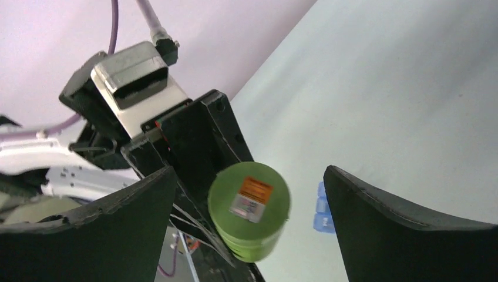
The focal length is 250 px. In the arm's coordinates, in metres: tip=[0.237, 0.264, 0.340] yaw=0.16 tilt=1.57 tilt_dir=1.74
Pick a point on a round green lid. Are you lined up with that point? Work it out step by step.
Round green lid: pixel (242, 230)
Where the gripper would land if it went straight down: (258, 177)
Error right in the picture ≈ -0.011 m
Error up in the picture ≈ -0.031 m
Picture right, in the arm's axes = (cos(yaw), sin(yaw)) = (cos(0.16), sin(0.16)) = (0.987, 0.159)
Picture up, in the arm's axes = (-sin(yaw), cos(yaw)) = (-0.159, 0.987)
Move = error right × picture right + error up × picture up = -0.011 × (0.987, 0.159) + (-0.031) × (-0.159, 0.987) = (-0.006, -0.032) m
Goal = tip + move = (0.237, 0.264) + (-0.006, -0.032) = (0.231, 0.232) m
Distance to move = √((-0.006)² + (-0.032)²) = 0.033 m
Lined up (within 0.02 m)? 0.033 ≥ 0.02, so no
